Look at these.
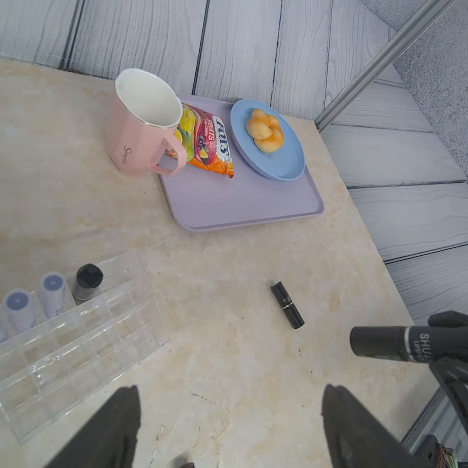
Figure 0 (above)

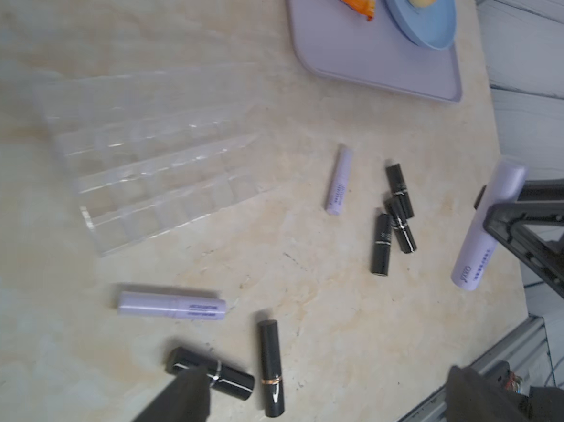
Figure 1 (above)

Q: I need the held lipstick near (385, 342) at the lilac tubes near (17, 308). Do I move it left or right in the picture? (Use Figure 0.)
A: left
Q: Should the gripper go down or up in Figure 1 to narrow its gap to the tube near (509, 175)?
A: up
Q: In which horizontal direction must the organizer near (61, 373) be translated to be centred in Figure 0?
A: right
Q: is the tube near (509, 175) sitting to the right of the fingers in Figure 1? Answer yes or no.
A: Yes
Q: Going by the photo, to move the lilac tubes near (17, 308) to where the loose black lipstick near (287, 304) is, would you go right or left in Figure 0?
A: right
